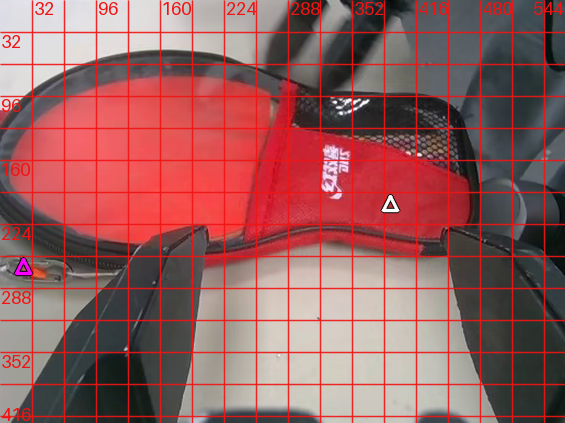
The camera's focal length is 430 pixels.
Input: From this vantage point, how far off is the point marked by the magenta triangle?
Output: 21.0 centimetres.
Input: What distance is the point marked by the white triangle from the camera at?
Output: 23.4 centimetres.
